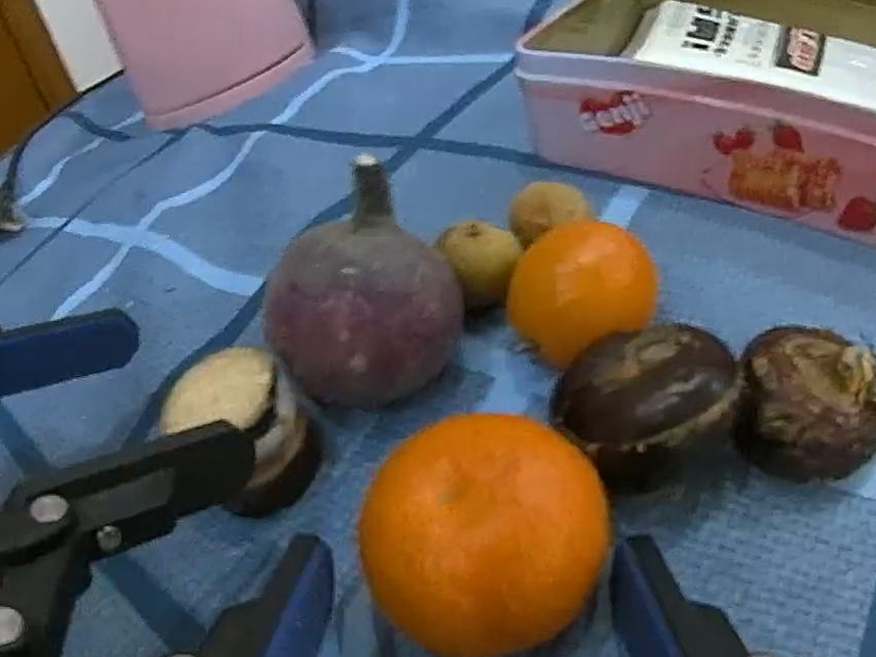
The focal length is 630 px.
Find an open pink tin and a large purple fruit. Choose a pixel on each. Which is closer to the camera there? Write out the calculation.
Open pink tin: at (781, 143), depth ≈ 17.1 cm
Large purple fruit: at (362, 317), depth ≈ 13.9 cm
Depths: 13.9 < 17.1
Closer to the camera: large purple fruit
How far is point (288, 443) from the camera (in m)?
0.145
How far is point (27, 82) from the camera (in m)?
0.796
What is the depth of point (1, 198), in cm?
33.7
